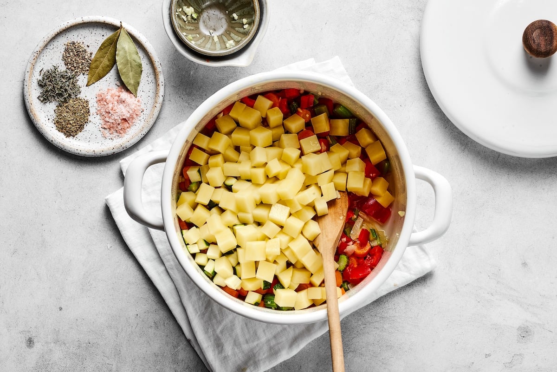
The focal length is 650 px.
is the ground black pepper seen at x=72, y=116 thinner than 0.08 m across

Yes.

Between the bay leaf seen at x=128, y=62 and the speckled ceramic plate seen at x=111, y=80, what's the distance in m?

About 0.029 m.

Please work out how wide the bay leaf seen at x=128, y=62 is. I need it in m.

About 0.027 m.

Tell me if the speckled ceramic plate seen at x=111, y=80 would slide into a 0.07 m opening without touching the sides.

No.

Which of the speckled ceramic plate seen at x=111, y=80 or the pot handle seen at x=439, y=206 is the shorter distance from the camera?

The pot handle.

